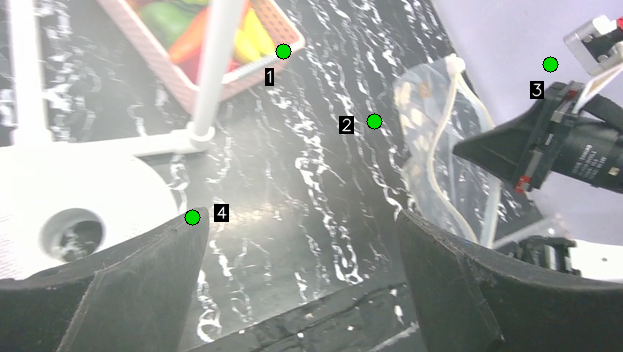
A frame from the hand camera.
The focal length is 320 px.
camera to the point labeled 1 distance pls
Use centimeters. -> 47.6 centimetres
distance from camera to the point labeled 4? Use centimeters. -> 13.3 centimetres
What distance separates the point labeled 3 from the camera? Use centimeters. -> 68.4 centimetres
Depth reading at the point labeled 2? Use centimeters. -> 61.6 centimetres
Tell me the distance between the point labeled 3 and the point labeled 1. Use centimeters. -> 60.8 centimetres
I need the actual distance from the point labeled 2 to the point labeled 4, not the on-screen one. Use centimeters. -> 53.1 centimetres
